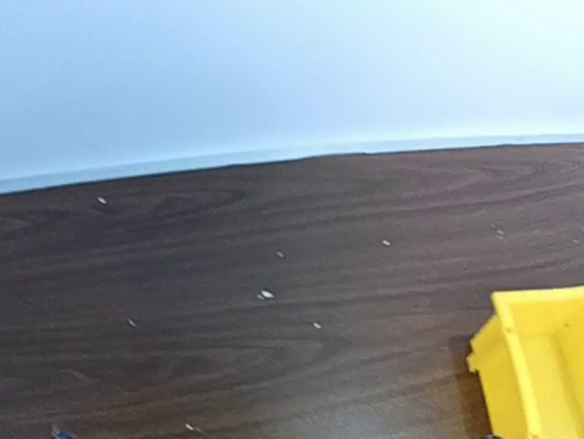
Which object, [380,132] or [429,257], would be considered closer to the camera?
[429,257]

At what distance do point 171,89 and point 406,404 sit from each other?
0.39 meters

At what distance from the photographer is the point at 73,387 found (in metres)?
0.36

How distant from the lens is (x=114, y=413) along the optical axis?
34.8 centimetres

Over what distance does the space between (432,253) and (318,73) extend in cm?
23.1

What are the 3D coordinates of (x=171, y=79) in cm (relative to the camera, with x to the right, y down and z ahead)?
(-12.7, -14.9, 47.5)

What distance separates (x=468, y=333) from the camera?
1.385 feet

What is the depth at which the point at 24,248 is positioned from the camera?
44.2cm

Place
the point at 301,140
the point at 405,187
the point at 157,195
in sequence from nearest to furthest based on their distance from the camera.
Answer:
1. the point at 157,195
2. the point at 405,187
3. the point at 301,140

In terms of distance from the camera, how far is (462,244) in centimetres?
49.1

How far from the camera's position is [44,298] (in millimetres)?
408

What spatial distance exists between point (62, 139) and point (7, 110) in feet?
0.25

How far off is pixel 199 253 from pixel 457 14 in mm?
384

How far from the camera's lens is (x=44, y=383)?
35.6 cm

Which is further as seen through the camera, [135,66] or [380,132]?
[380,132]

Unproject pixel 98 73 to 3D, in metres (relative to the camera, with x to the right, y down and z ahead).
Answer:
(-0.200, -0.152, 0.447)

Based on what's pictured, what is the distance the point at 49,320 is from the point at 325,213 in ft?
0.99

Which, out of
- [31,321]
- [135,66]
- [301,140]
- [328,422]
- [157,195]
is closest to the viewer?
[328,422]

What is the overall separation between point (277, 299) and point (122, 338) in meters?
0.15

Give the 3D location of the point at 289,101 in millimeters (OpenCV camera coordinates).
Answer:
(-3, -135, 530)

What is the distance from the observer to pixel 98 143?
51.5 cm

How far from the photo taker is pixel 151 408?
13.95 inches

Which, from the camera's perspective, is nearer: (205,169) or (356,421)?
(356,421)
